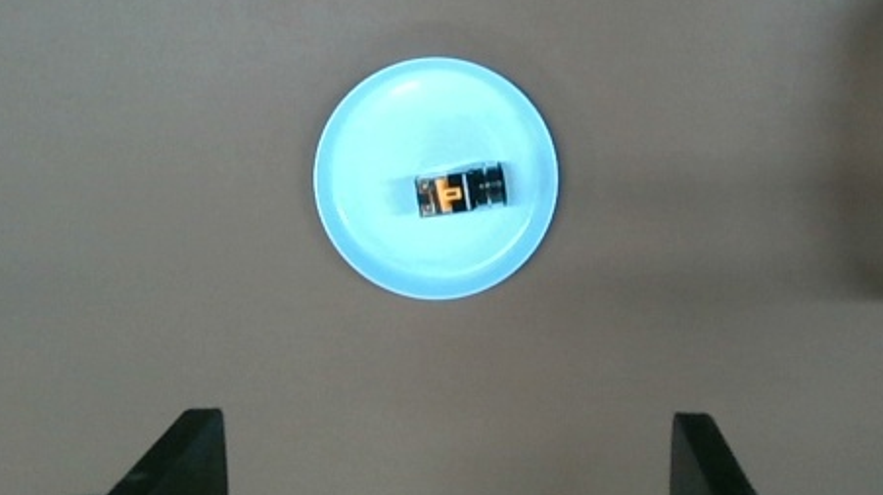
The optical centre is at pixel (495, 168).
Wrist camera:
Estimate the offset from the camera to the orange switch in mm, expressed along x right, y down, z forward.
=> (-26, 18, 563)
